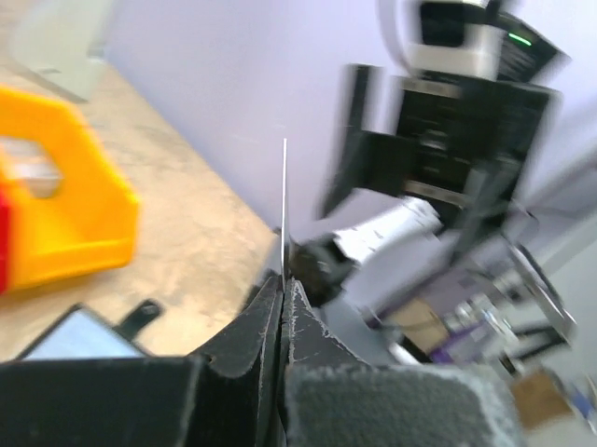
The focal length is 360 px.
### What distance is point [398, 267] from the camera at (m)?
Somewhere near 0.834 m.

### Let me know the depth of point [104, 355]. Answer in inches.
It's roughly 11.9 in from the lens.

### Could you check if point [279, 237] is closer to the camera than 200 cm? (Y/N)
Y

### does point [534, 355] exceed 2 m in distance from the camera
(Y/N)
N

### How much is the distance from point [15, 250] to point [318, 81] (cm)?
approx 60.6 cm

